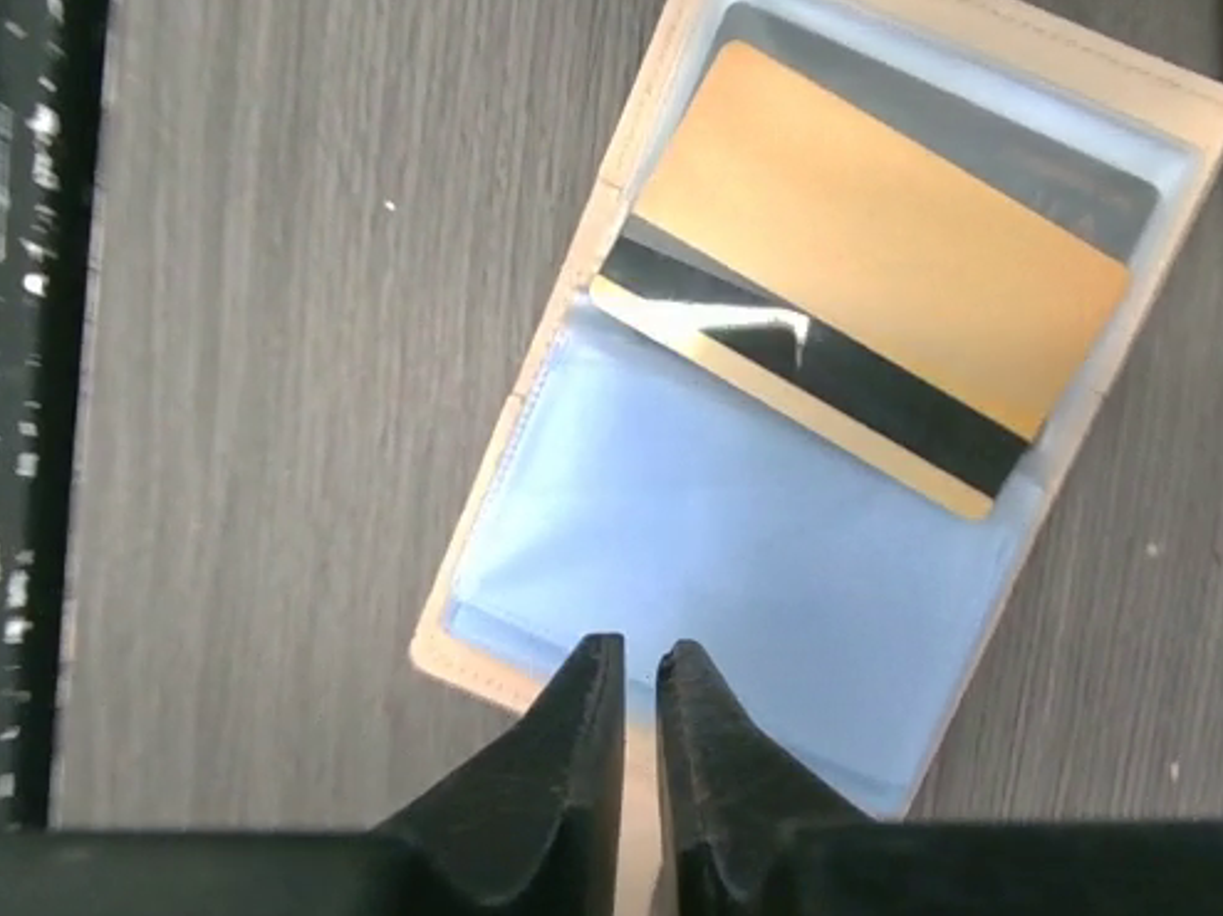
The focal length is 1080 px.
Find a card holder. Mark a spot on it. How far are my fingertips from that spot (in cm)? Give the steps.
Where the fingertips would meet: at (633, 663), depth ≈ 14.9 cm
Card holder: at (716, 506), depth ≈ 20.2 cm
Ahead = object depth - fingertip depth = 20.2 - 14.9 = 5.3 cm
Right of the fingertips ≈ 1.4 cm
Down from the fingertips ≈ -2.3 cm
Straight-line distance = √(ahead² + right² + down²) = √(5.3² + 1.4² + (-2.3)²) = 5.9 cm
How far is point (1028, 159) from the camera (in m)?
0.20
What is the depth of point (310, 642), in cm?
21.5
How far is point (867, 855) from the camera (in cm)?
3.4
